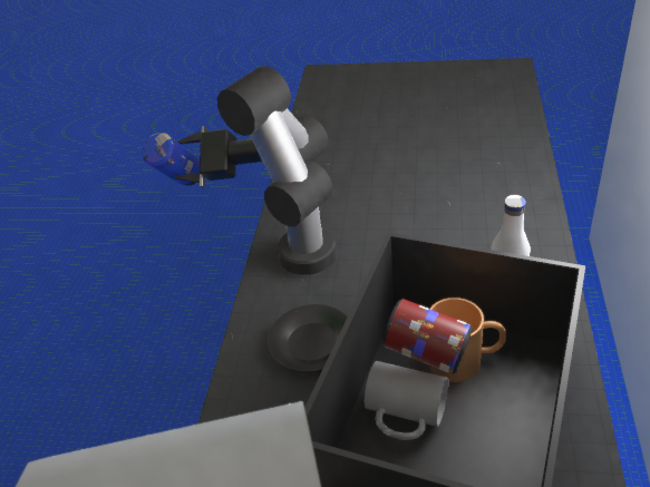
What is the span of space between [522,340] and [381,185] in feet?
1.632

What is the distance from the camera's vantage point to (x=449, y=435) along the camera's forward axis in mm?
1018

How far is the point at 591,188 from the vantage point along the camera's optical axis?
2.435 meters

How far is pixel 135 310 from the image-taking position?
219.7 centimetres

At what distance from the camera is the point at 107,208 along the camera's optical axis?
2620mm

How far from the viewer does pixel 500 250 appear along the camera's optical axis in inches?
42.89

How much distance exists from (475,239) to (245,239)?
1.209m

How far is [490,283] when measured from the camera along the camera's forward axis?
1096 mm

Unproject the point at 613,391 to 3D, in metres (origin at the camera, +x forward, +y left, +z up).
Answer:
(1.802, -0.743, -0.381)

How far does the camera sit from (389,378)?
1.017m

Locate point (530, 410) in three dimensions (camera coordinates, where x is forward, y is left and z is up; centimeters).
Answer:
(103.6, -30.3, -24.7)

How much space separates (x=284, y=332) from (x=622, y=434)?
998 mm

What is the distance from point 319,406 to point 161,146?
27.37 inches

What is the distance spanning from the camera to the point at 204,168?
4.572 ft

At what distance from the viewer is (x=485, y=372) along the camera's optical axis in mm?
1096

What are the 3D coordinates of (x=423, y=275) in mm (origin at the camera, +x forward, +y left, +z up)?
(1139, -160, -52)

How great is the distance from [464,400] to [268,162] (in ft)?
1.657
